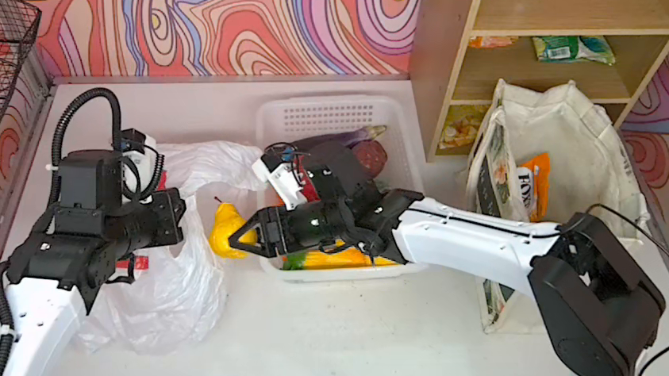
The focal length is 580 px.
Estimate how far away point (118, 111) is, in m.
0.661
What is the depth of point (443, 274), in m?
0.949
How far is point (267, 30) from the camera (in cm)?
120.2
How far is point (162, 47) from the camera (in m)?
1.224
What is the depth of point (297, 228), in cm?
80.2
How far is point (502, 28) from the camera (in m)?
0.871
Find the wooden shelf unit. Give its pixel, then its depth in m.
(469, 34), 0.864 m
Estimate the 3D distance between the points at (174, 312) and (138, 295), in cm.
5.4
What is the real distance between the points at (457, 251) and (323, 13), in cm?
68.7
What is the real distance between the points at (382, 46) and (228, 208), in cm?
55.5
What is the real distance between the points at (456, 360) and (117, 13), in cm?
87.7
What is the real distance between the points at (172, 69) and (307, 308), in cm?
60.8
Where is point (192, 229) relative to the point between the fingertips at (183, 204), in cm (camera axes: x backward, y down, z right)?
2.3, 3.2, 1.6
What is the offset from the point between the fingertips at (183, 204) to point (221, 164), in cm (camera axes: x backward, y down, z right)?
-3.7, -5.3, 4.8
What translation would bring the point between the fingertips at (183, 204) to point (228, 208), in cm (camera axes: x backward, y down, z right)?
-6.0, 1.3, 5.6
